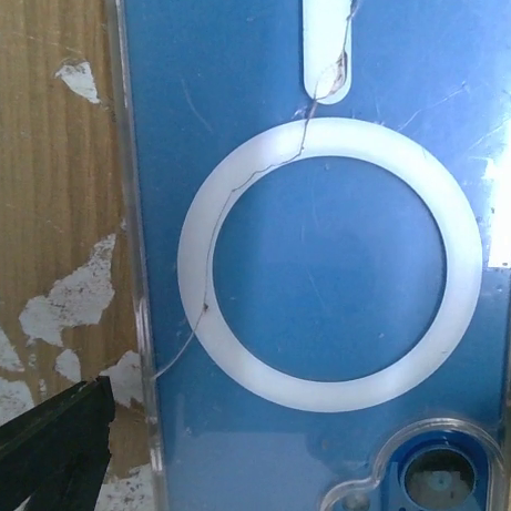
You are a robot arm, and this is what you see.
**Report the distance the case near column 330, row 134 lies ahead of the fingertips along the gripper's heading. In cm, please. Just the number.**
1.3

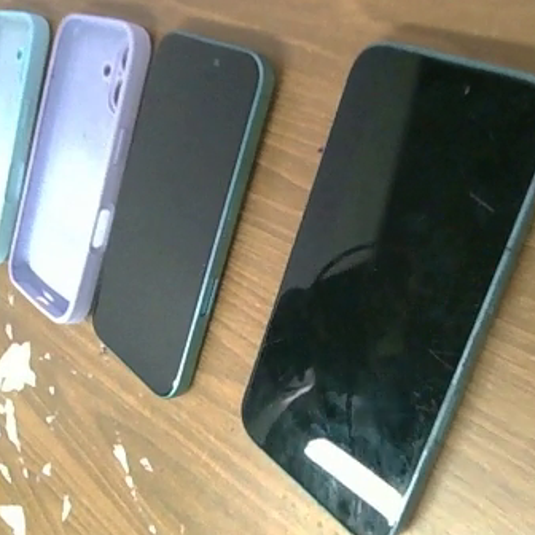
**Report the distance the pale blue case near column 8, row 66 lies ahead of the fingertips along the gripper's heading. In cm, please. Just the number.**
31.1

